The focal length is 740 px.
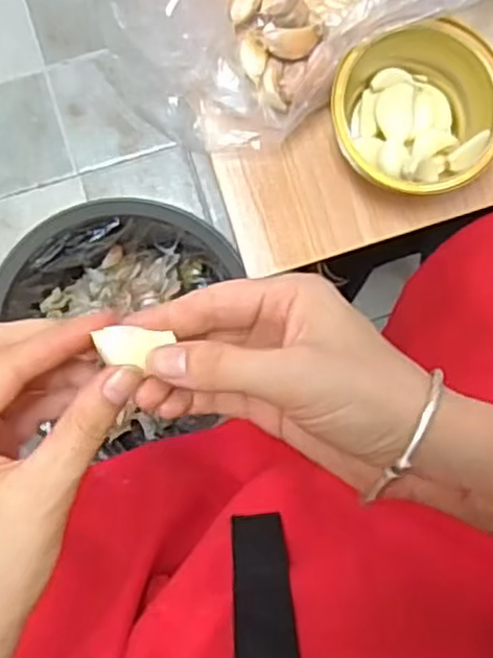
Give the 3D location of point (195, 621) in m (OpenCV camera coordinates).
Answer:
(-0.028, 0.163, 0.428)

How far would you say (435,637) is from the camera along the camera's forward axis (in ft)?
1.146

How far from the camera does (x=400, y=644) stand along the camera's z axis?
0.359 metres

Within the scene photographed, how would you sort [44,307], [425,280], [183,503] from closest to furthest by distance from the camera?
[425,280] < [183,503] < [44,307]

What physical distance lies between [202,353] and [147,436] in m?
0.499

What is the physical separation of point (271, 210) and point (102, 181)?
571mm

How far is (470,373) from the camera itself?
1.526 ft

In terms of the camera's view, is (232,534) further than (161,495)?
No

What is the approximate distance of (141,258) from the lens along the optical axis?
797 millimetres

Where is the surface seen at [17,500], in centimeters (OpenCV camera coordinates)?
(-7.7, 5.7, 25.6)

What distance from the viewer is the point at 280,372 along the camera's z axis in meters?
0.258

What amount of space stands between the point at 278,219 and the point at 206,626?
238 mm

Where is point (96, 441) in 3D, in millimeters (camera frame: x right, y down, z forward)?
(-53, 39, 266)

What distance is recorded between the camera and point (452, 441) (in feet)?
0.847

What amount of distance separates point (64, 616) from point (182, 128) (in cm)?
30.8

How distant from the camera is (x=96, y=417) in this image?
0.873 ft

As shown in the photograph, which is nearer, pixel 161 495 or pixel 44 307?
pixel 161 495

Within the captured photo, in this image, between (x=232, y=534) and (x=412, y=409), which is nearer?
(x=412, y=409)

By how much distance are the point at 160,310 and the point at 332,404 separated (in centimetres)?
7.7

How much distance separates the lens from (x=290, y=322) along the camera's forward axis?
11.01 inches

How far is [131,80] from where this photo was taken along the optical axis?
15.66 inches

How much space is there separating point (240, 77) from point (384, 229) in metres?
0.128

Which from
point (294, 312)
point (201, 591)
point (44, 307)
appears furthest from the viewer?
point (44, 307)
